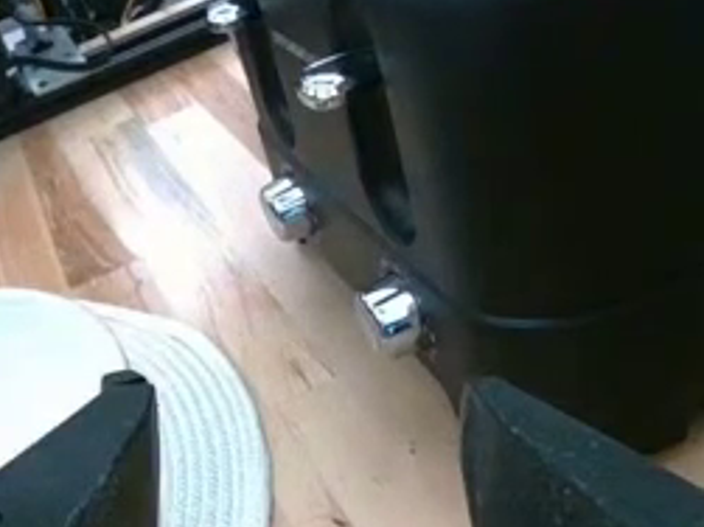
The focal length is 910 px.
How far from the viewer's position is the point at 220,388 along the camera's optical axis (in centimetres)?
37.9

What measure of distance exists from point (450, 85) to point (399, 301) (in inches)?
3.89

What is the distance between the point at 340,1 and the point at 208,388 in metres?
0.18

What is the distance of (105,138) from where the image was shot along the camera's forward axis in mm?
685

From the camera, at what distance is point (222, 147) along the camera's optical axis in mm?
602

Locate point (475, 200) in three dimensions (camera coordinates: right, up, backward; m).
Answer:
(0.032, 0.017, -0.252)

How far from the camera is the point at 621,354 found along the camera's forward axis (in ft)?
0.89

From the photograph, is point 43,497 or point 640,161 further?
point 640,161

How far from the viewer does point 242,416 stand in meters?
0.36

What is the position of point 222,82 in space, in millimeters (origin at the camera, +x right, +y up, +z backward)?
(-104, 143, -714)

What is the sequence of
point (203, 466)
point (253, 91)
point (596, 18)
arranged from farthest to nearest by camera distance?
point (253, 91) → point (203, 466) → point (596, 18)

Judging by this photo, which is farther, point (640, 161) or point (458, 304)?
point (458, 304)

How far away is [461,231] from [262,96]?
182 millimetres

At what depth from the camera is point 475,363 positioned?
0.948 ft

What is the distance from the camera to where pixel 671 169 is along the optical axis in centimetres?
24.7

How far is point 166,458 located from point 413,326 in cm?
11.3

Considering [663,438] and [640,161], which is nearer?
[640,161]

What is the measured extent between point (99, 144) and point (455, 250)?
0.47 meters

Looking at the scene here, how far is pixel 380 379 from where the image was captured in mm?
360

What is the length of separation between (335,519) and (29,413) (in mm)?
109

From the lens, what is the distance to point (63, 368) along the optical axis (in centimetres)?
28.3

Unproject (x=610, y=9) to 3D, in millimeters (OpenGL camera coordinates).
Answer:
(59, 59, -221)

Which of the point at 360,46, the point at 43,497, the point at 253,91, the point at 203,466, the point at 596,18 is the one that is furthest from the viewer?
the point at 253,91
